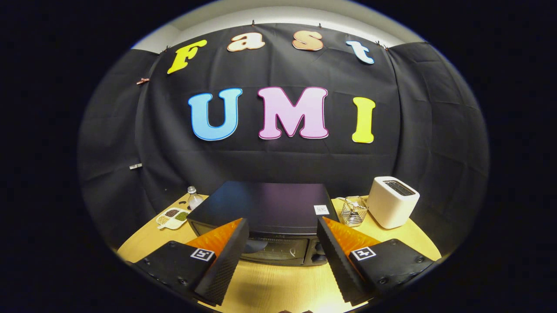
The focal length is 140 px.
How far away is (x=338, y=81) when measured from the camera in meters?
0.637

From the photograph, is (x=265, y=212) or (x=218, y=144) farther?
(x=218, y=144)

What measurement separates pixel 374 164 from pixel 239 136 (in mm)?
825

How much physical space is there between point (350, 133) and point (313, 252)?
70.2 centimetres

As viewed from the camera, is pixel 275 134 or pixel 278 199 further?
pixel 275 134

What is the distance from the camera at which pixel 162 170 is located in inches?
26.67

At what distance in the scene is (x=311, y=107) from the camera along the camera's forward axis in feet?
2.230

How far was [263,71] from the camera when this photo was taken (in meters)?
0.615

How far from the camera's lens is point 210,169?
73.8 centimetres

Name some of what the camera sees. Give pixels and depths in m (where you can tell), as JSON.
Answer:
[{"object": "clear bottle", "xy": [194, 198]}, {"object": "small wire basket", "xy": [353, 211]}, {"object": "black toaster oven", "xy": [266, 206], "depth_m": 0.309}, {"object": "white pop-up toaster", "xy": [392, 201], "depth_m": 0.361}, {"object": "wooden table", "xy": [283, 287]}]

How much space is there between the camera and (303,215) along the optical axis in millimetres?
272

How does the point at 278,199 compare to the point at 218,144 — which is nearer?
the point at 278,199

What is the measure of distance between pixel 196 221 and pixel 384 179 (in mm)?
650

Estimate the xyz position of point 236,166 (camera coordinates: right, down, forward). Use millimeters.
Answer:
(-252, 28, 748)

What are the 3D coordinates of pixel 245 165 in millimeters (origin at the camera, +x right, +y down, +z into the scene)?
(-202, 19, 749)

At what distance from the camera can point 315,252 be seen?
0.757 feet

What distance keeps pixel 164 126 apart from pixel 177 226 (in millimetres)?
660

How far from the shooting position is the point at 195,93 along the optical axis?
0.613 metres
